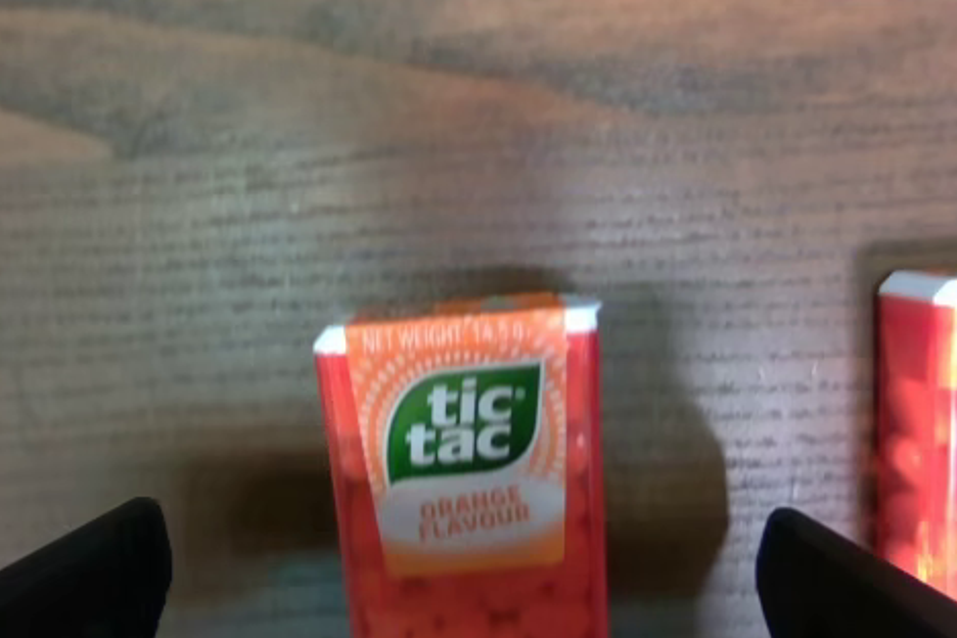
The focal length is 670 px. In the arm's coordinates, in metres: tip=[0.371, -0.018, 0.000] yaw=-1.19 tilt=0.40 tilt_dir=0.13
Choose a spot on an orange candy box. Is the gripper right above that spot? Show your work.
Orange candy box: at (465, 485)
Going straight down, the gripper lands at: (451, 547)
Offset right in the picture: about 0.002 m
Offset up in the picture: about 0.011 m
Picture right, in the arm's axes = (cos(yaw), sin(yaw)) = (cos(-1.19), sin(-1.19)) = (0.372, -0.928)
Picture up, in the arm's axes = (-sin(yaw), cos(yaw)) = (0.928, 0.372)
Move = offset right * picture right + offset up * picture up = 0.002 * (0.372, -0.928) + 0.011 * (0.928, 0.372) = (0.011, 0.002) m
Goal = tip + move = (0.371, -0.018) + (0.011, 0.002) = (0.382, -0.016) m
Length of the move = sqrt(0.011^2 + 0.002^2) = 0.011 m
Lined up (within 0.02 m)? 0.011 < 0.02, so yes
